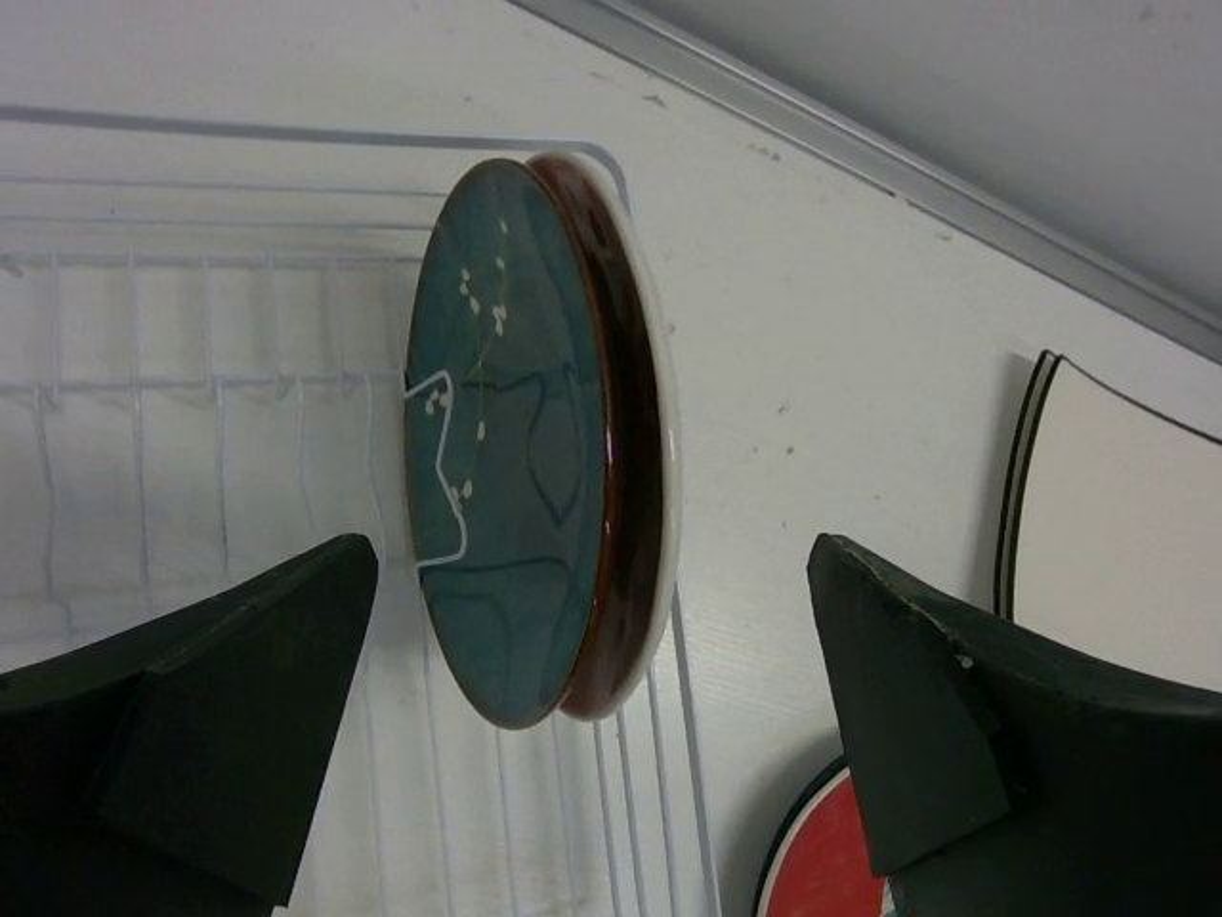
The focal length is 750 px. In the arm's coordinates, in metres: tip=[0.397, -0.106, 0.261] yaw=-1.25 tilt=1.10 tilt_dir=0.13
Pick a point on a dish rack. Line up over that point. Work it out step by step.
Dish rack: pixel (210, 277)
Going straight down, the gripper lands at: (469, 578)
Offset right in the image ≈ -0.119 m
Offset up in the image ≈ 0.152 m
Image right, in the arm's axes = (cos(yaw), sin(yaw)) = (cos(-1.25), sin(-1.25)) = (0.315, -0.949)
Image up, in the arm's axes = (-sin(yaw), cos(yaw)) = (0.949, 0.315)
Move = offset right * image right + offset up * image up = -0.119 * (0.315, -0.949) + 0.152 * (0.949, 0.315) = (0.107, 0.161) m
Target = tip + move = (0.397, -0.106) + (0.107, 0.161) = (0.504, 0.055) m
Distance to move = sqrt(0.107^2 + 0.161^2) = 0.193 m
Lined up before the move (within 0.02 m)? 0.193 >= 0.02, so no
